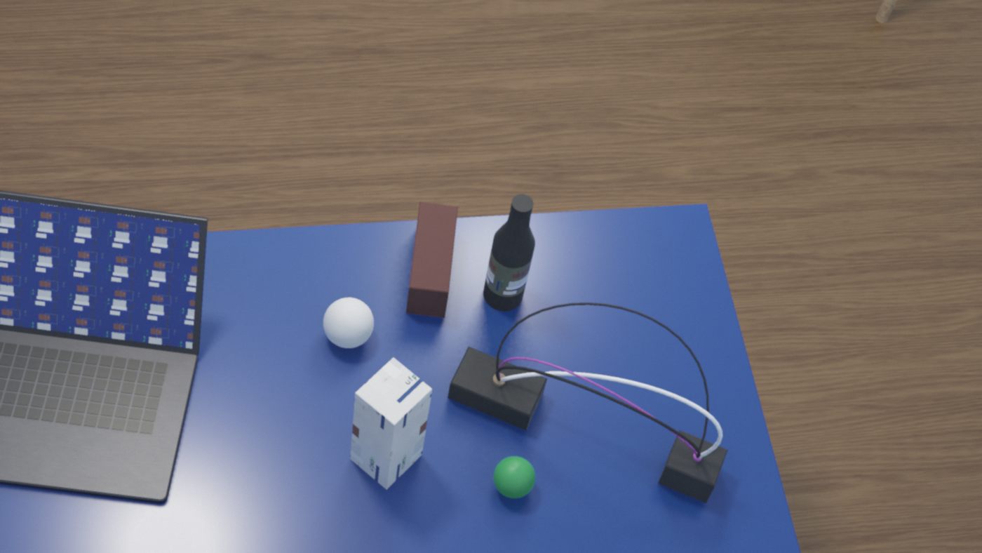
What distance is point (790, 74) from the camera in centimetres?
357.3

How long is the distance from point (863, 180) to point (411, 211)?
100.2 centimetres

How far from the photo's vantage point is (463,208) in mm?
3264

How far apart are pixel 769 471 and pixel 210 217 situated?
1.43m

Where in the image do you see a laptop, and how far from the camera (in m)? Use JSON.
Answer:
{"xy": [96, 344], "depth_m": 2.182}

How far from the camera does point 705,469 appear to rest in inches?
83.78

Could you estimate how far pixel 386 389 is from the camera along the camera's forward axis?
6.535 ft

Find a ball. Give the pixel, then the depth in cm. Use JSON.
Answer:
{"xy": [348, 323], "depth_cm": 218.2}

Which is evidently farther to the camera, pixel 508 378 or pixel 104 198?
pixel 104 198

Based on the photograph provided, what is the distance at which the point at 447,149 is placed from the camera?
10.973 feet

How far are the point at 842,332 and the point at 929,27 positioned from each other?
928mm

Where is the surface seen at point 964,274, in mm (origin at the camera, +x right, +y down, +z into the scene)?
(1006, -4, 3312)

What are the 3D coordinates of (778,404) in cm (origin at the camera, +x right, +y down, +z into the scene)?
(56.8, 25.3, 308.5)

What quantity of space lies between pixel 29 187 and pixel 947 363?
1906mm

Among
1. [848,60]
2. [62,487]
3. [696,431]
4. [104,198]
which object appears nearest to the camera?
[62,487]

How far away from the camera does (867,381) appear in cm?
313.8

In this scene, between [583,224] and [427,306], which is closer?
[427,306]

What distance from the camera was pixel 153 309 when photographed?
2.16 m

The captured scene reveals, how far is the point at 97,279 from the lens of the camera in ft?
7.03
